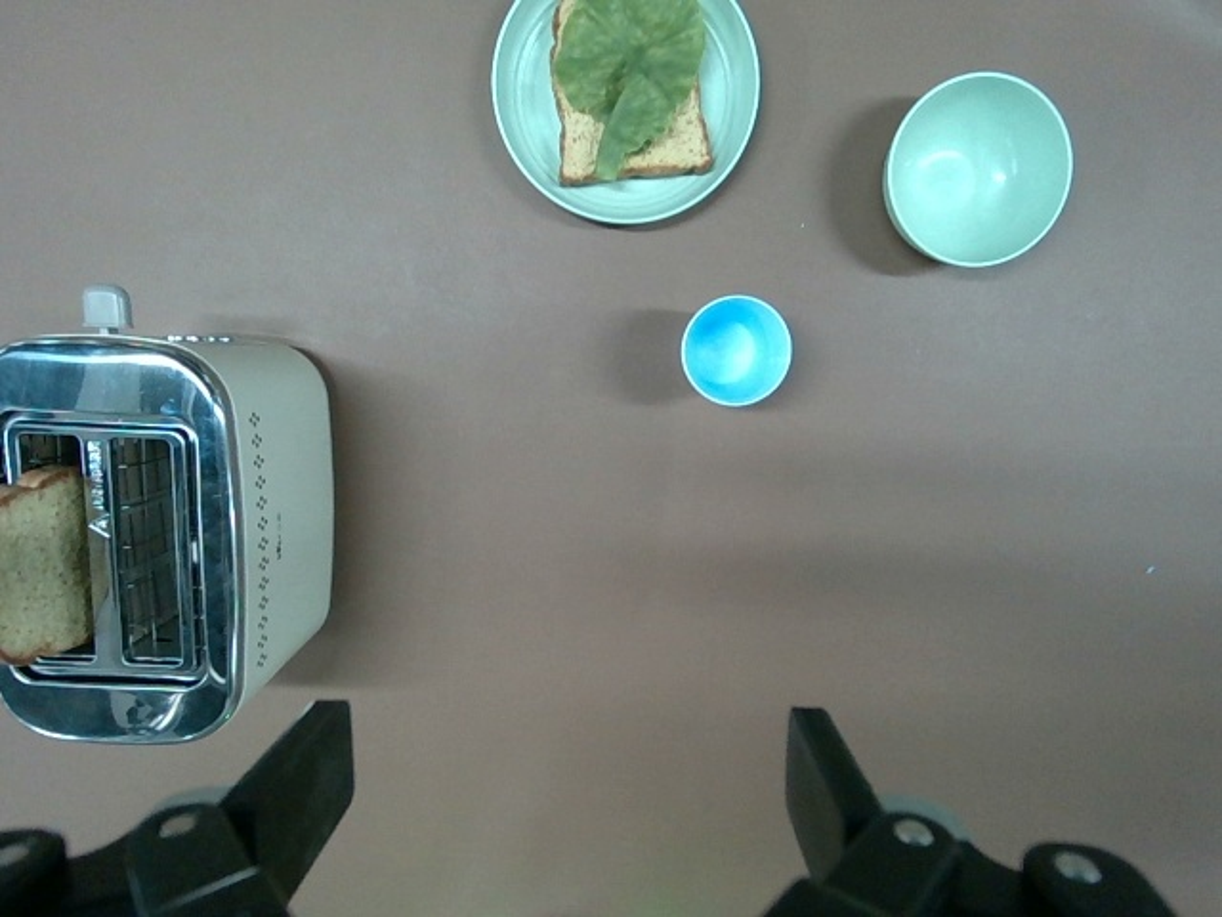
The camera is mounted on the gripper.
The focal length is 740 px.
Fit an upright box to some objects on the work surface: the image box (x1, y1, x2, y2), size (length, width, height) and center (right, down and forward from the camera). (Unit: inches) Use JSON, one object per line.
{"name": "mint green bowl", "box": [884, 73, 1073, 267], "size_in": [5.1, 4.9, 1.9], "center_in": [10.7, -8.4, 22.0]}
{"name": "small blue cup", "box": [682, 294, 792, 407], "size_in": [3.1, 2.8, 2.5], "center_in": [3.7, -3.2, 22.4]}

